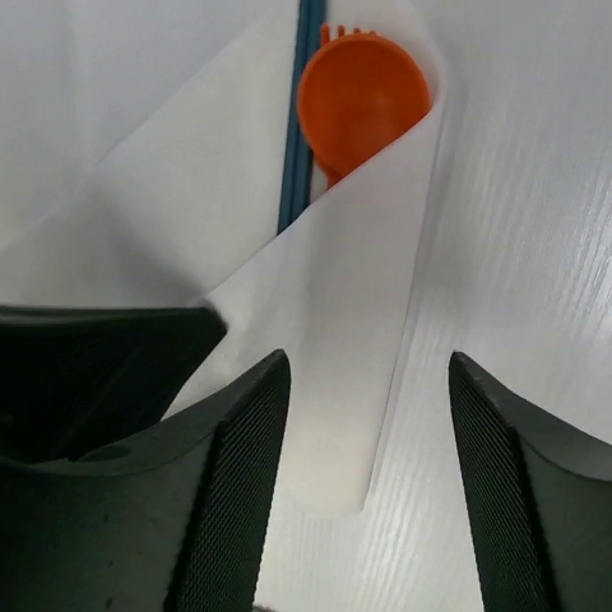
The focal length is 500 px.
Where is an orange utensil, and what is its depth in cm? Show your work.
Location: (364, 94)
Edge pixels: (301, 124), (404, 50)
Size in the image = sqrt((404 - 301)**2 + (124 - 50)**2) = 127 px
True size ~ 3.9 cm
Depth = focal length * true size / size in the image = 500 * 3.9 / 127 = 15.4 cm
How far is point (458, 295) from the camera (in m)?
0.184
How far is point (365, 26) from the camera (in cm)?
15.9
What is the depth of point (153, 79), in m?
0.180
